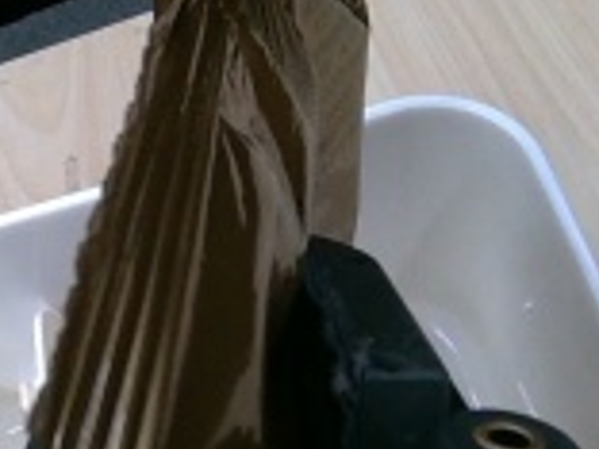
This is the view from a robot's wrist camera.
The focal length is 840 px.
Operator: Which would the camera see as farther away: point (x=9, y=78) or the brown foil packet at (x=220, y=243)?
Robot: That would be point (x=9, y=78).
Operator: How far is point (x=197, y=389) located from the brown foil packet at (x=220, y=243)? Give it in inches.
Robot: The distance is about 0.5 in.
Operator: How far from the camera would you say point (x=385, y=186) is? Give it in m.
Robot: I'd estimate 0.215 m.
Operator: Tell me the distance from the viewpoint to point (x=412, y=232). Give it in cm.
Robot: 23.0 cm, roughly.
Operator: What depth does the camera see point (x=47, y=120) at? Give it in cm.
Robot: Somewhere near 33.5 cm.
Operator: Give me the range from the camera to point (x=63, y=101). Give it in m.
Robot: The camera is 0.339 m from point (x=63, y=101).
